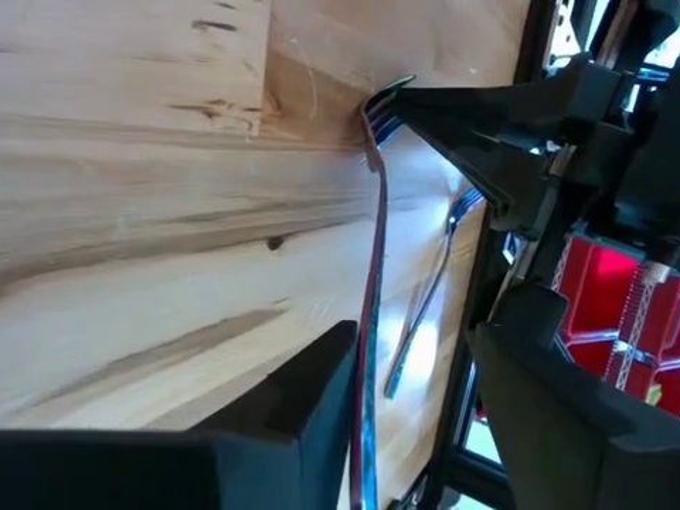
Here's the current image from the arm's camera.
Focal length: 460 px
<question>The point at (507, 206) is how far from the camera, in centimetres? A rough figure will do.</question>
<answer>19</answer>
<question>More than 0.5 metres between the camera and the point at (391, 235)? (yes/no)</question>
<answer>no</answer>
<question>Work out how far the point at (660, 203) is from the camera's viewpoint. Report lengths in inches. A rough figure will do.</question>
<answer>5</answer>
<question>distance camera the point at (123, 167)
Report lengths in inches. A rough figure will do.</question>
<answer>5</answer>
